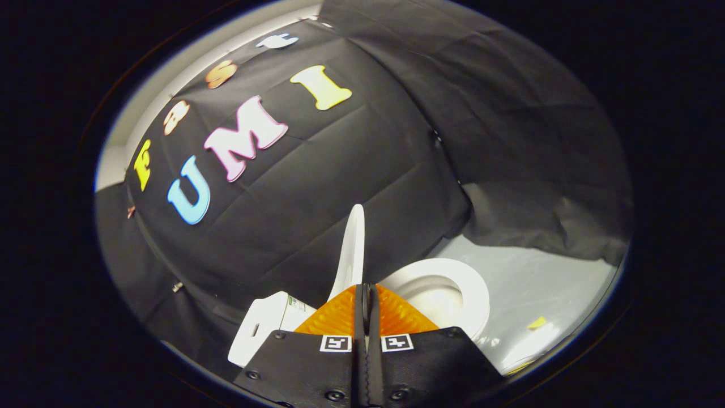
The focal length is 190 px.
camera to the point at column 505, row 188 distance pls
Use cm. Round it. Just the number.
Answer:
60
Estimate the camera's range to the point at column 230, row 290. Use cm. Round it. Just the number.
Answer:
74
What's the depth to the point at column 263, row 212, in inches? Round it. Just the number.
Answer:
26
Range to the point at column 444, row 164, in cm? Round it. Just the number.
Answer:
77
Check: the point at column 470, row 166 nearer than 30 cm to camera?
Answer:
nope
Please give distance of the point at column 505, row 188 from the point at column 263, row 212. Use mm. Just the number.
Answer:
995
